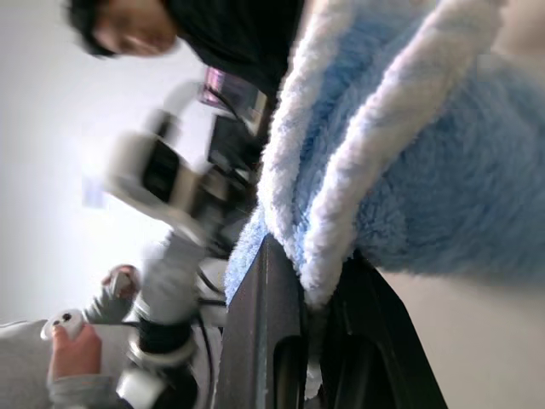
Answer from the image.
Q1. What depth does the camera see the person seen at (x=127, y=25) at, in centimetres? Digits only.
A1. 85.3

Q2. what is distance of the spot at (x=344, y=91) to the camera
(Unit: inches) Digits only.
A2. 2.6

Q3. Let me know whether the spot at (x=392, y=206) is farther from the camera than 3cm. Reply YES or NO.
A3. YES

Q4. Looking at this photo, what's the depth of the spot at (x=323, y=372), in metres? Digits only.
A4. 0.066

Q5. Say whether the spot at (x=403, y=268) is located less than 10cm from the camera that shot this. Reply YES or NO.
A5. YES

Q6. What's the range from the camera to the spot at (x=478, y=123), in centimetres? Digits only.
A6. 6.5

